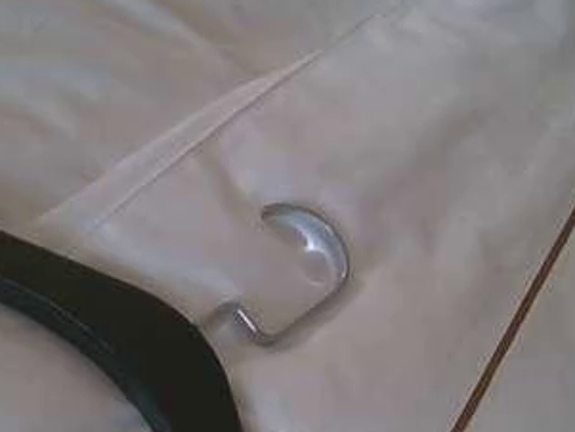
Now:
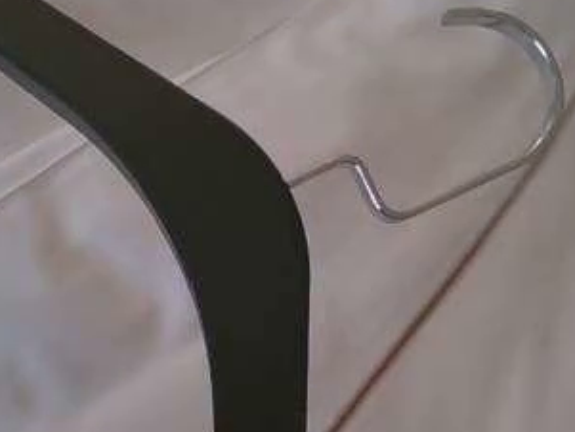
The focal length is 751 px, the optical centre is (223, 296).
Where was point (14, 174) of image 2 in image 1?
[179, 141]
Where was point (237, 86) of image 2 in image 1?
[348, 66]
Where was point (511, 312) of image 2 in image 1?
out of view
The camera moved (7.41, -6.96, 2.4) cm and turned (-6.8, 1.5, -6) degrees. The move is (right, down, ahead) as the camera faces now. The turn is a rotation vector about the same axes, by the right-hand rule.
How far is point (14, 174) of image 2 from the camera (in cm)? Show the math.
Match in image 1: (179, 141)
Lens distortion: small
Corrected for the turn = (179, 141) rotated by (6.8, -1.5, 6) degrees = (179, 40)
Parallax in x = 179 − 14 = 165 px
Pixels from centre = 179 − 223 = -44 px
Depth = (focal length × move right − pixels from centre × move ahead) / parallax = (751 × 7.41 − (-44) × 2.4) / 165 = (5564.91 − (-105.6)) / 165 = 5670.51 / 165 = 34.4 cm
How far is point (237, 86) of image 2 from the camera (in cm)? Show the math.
Match in image 1: (348, 66)
Lens distortion: small
Corrected for the turn = (348, 66) rotated by (6.8, -1.5, 6) degrees = (362, -20)
Parallax in x = 362 − 237 = 125 px
Pixels from centre = 362 − 223 = 139 px
Depth = (focal length × move right − pixels from centre × move ahead) / parallax = (751 × 7.41 − 139 × 2.4) / 125 = (5564.91 − 333.6) / 125 = 5231.31 / 125 = 41.9 cm
